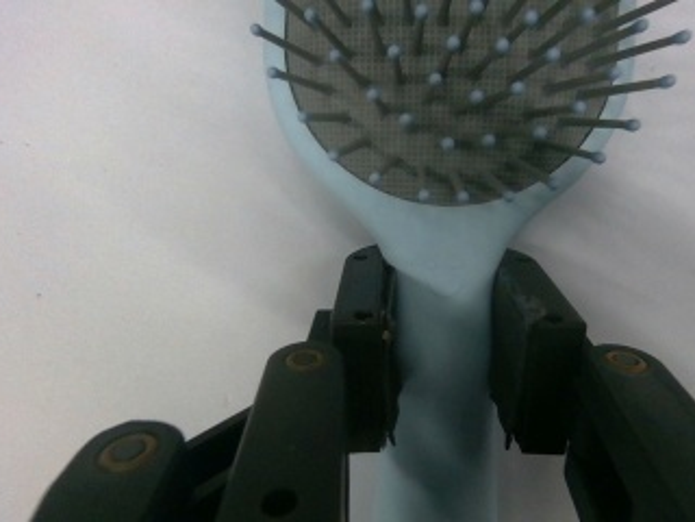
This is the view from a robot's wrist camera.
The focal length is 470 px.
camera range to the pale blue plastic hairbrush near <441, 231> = 7.8 cm
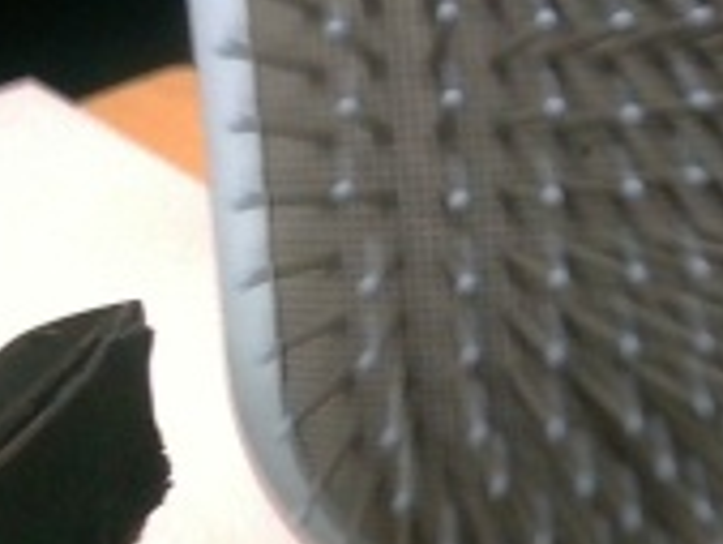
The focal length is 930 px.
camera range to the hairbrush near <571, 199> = 8.0 cm
